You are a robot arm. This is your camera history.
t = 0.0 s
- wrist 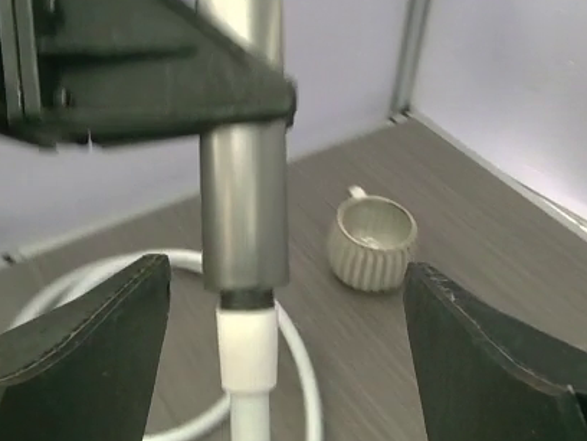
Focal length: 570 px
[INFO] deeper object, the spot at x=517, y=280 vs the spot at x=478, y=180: spot at x=478, y=180
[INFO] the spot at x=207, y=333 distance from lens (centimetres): 58.6
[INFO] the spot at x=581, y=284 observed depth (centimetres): 65.4
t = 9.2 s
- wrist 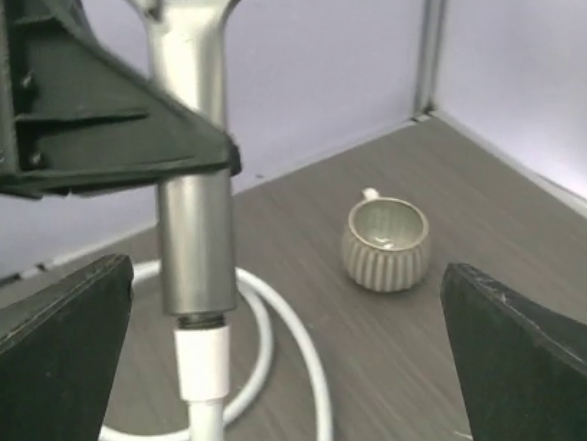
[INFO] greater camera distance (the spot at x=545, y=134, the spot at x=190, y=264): spot at x=545, y=134
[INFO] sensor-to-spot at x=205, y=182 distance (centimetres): 22.8
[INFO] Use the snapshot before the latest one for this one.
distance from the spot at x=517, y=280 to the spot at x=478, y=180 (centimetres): 18.5
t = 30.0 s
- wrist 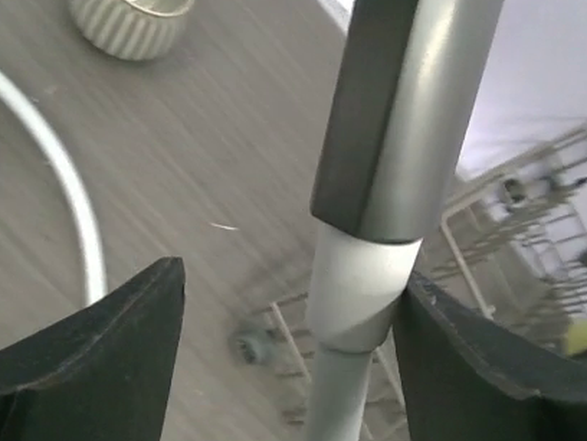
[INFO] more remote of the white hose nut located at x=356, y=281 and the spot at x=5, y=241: spot at x=5, y=241
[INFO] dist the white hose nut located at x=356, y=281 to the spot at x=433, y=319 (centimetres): 2.0
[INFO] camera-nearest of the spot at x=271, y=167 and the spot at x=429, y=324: spot at x=429, y=324
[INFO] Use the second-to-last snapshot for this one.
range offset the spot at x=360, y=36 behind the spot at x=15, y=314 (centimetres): 71.9
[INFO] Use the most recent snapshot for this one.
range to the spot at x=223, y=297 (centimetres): 48.6
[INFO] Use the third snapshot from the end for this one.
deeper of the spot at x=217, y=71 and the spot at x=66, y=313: spot at x=217, y=71
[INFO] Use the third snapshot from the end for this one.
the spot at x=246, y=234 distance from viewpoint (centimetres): 19.1
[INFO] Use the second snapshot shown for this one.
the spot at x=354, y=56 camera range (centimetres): 83.8
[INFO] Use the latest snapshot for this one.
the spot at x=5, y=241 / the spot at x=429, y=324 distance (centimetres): 37.8
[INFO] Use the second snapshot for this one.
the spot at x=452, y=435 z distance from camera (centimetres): 51.0
